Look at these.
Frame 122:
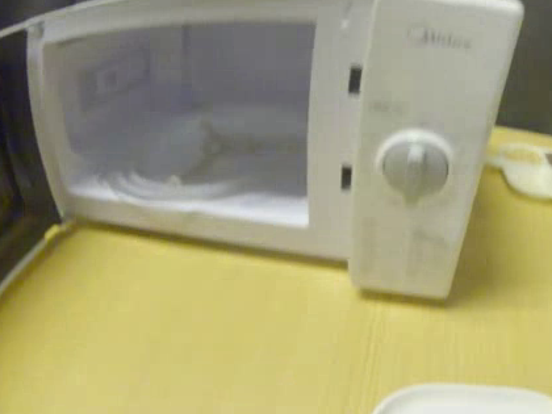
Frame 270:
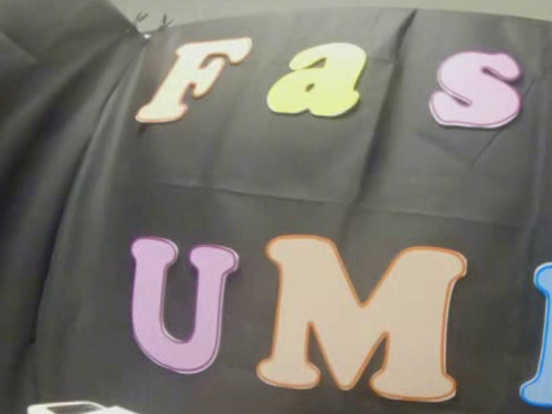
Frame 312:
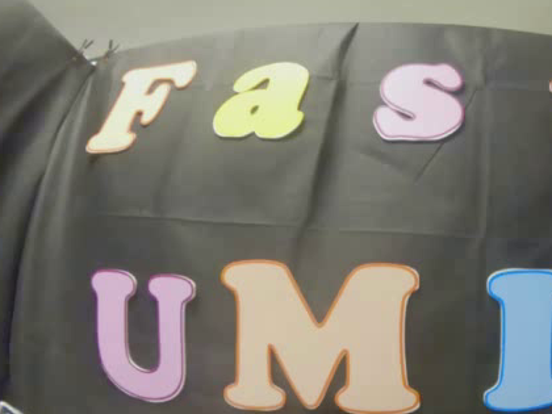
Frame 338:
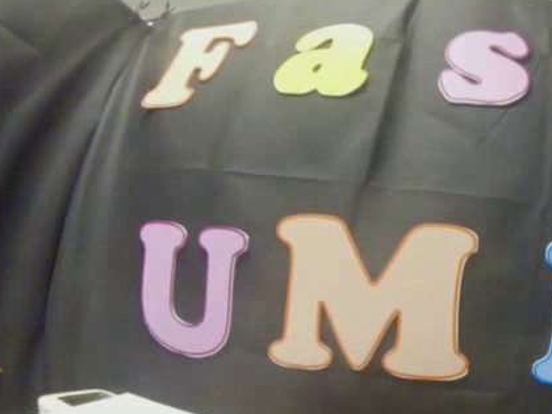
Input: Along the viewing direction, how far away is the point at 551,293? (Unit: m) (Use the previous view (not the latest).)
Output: 0.649
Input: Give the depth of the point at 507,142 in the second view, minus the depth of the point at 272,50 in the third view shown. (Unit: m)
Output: -0.341
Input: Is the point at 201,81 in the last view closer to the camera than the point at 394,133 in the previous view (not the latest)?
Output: no
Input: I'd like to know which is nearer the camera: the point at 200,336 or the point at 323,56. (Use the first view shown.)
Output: point at 323,56
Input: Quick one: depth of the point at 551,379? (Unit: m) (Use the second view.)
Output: 0.581
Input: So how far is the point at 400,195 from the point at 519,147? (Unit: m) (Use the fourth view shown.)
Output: 0.264
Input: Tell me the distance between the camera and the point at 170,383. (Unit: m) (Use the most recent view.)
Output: 0.849
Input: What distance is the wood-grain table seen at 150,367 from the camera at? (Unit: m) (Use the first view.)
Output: 0.292
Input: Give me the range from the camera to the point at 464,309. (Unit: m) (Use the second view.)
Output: 0.684
